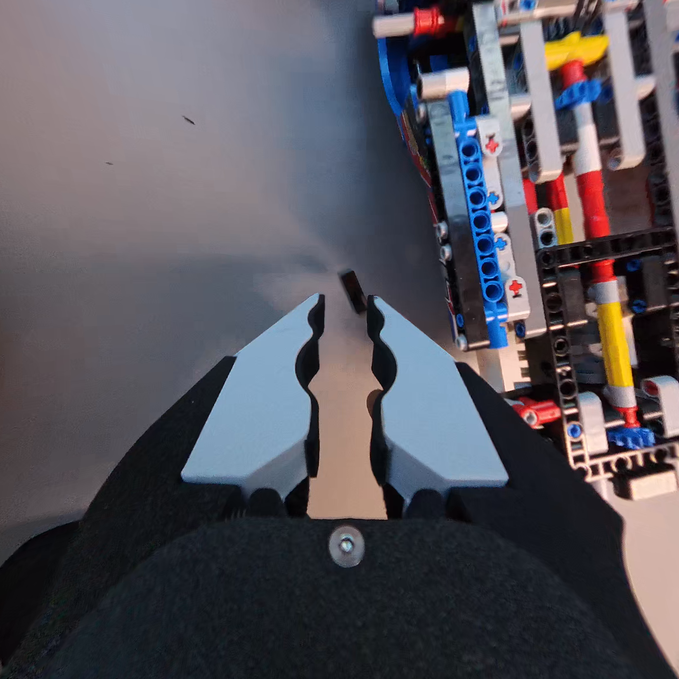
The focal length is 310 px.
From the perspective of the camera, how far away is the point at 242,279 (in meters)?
0.174

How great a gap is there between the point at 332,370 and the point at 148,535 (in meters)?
0.135

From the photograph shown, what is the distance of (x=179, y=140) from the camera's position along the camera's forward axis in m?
0.158

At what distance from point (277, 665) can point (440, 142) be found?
13.1cm

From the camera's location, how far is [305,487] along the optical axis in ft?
0.654

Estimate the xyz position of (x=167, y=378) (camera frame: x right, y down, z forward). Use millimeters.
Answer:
(-97, 21, 182)

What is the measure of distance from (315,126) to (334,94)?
1.9cm

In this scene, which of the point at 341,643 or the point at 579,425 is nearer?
the point at 341,643

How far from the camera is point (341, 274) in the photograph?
177mm

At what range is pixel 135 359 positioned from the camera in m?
0.179

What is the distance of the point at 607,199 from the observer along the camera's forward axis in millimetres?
120

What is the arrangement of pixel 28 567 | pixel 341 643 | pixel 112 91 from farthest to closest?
pixel 28 567
pixel 112 91
pixel 341 643

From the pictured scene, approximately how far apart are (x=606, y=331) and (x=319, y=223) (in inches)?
5.50

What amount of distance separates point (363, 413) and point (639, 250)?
0.149 m

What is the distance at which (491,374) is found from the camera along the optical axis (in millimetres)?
127

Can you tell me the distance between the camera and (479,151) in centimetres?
10.2

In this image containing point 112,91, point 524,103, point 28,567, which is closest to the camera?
point 524,103

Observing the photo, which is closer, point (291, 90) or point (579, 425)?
point (579, 425)

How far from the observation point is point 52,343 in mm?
174

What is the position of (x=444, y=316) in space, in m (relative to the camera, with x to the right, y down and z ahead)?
(0.063, -0.014, 0.186)

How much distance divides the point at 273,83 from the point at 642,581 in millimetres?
410

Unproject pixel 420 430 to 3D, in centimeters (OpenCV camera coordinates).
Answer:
(1.9, 2.1, 7.3)

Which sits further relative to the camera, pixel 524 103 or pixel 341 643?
pixel 524 103
